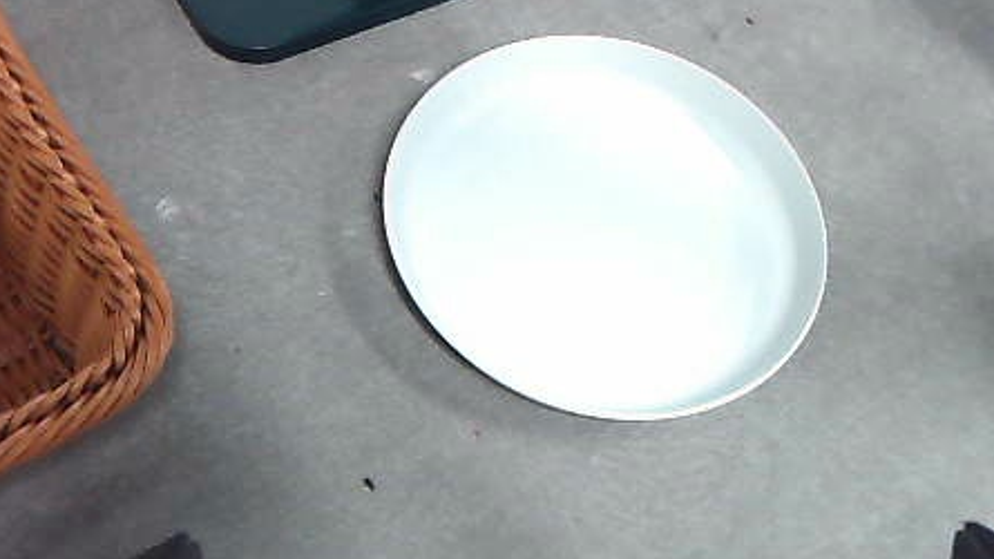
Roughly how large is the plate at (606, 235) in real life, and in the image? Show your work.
True size ≈ 18.6 cm
Opposite edges: (403, 127), (807, 329)
Size in pixels = sqrt((807 - 403)^2 + (329 - 127)^2) = 452 px
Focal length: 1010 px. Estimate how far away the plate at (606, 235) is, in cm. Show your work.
Distance = focal length * true size / size in pixels = 1010 * 18.6 / 452 = 41.6 cm
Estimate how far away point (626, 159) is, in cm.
44.8
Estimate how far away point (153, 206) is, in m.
0.395
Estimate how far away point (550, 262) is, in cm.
41.4
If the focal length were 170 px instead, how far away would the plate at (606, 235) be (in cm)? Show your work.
Distance = focal length * true size / size in pixels = 170 * 18.6 / 452 = 7.0 cm
